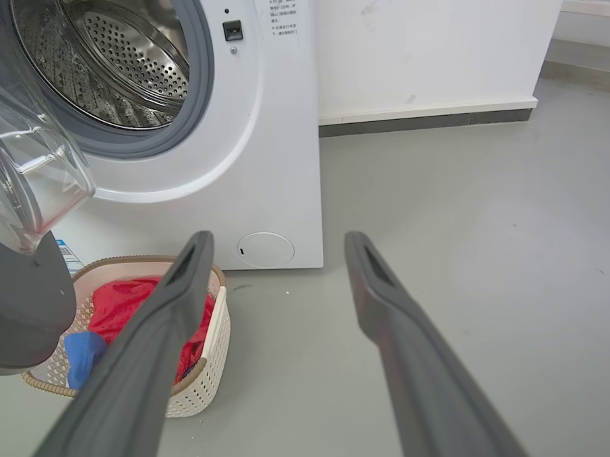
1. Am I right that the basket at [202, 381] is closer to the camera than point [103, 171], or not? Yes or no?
Yes.
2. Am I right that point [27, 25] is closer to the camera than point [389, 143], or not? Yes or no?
Yes.
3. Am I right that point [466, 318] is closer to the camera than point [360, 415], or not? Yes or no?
No.
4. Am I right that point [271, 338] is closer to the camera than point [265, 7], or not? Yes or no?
No.
